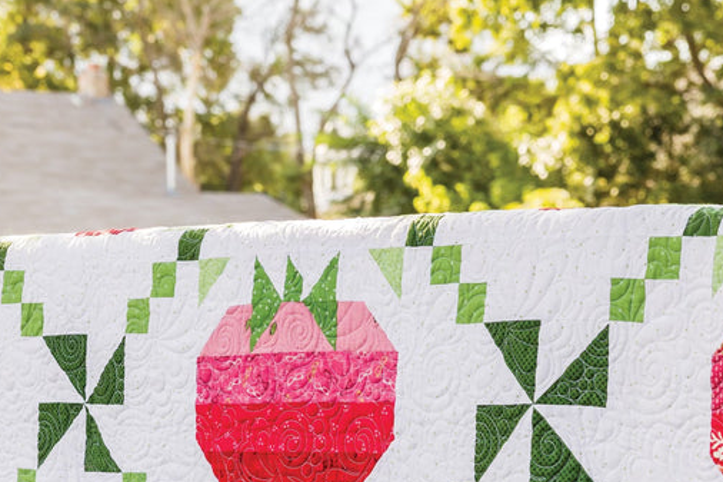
what is distance of the green leaf top on strawberry located at 295,295 to the camera 2.01 metres
Say how far the surface at 695,429 is from the green leaf top on strawberry located at 295,295. 0.41 metres
is the camera less than 1 metre away from the surface at 189,392
Yes or no? no
